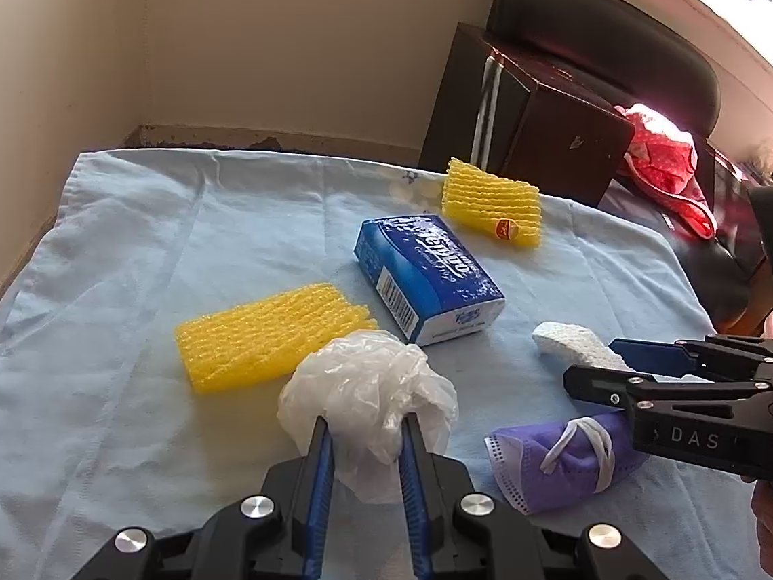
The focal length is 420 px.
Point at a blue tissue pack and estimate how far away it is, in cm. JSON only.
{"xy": [433, 287], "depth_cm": 20.1}
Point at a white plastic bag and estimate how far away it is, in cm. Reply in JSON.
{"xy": [365, 378], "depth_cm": 12.4}
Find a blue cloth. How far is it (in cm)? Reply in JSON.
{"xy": [79, 433], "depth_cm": 14.3}
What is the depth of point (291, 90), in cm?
112.4
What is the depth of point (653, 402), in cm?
13.5
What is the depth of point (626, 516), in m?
0.163
